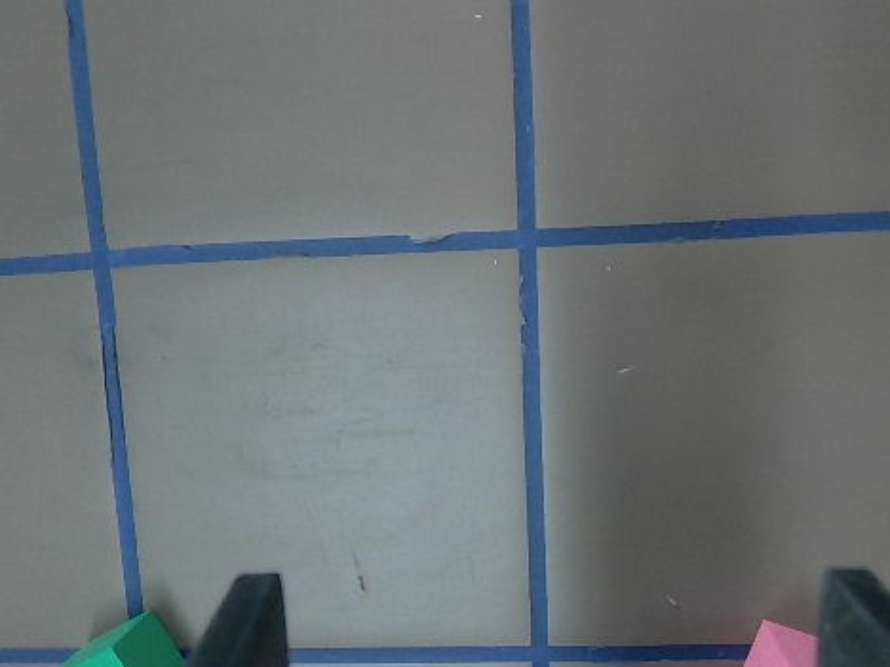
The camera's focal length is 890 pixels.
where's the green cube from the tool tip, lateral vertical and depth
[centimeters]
21.6 centimeters to the left, then 18.5 centimeters down, then 30.5 centimeters forward.

